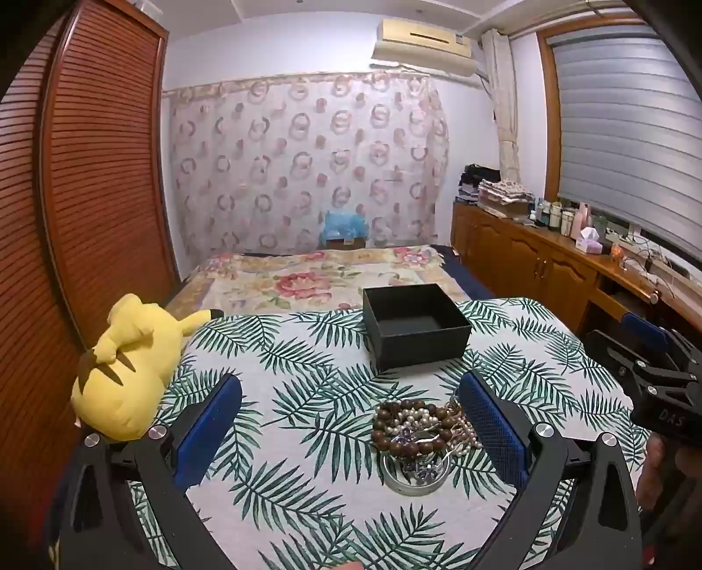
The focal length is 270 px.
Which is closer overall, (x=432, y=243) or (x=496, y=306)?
(x=496, y=306)

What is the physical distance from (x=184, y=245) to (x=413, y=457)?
8.016ft

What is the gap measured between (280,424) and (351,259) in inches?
49.39

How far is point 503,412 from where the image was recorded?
0.073 m

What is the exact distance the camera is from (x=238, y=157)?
70.24 inches

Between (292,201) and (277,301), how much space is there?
4.077ft

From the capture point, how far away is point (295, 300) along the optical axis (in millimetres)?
1097

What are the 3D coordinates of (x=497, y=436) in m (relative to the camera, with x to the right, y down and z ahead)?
(0.049, 0.046, 0.072)

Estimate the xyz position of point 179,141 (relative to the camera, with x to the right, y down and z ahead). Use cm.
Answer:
(-141.0, -128.8, 160.6)

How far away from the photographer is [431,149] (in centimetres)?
194.9

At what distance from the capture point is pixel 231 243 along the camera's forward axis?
2.094 metres

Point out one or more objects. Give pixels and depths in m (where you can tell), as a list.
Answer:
- floral cover (316, 276): 1.313 m
- yellow plush toy (130, 364): 0.459 m
- leaf-print cloth (306, 377): 0.338 m
- pale bangle (413, 484)
- wooden wardrobe (87, 174)
- wooden counter (548, 258): 1.214 m

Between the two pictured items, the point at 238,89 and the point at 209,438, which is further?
the point at 238,89

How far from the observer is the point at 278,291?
117.6cm

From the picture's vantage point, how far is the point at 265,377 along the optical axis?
33.5cm

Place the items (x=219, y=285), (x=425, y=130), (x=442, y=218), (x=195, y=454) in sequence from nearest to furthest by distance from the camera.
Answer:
(x=195, y=454) → (x=219, y=285) → (x=425, y=130) → (x=442, y=218)

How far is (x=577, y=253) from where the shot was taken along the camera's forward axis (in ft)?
3.294

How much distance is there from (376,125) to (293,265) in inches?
53.98
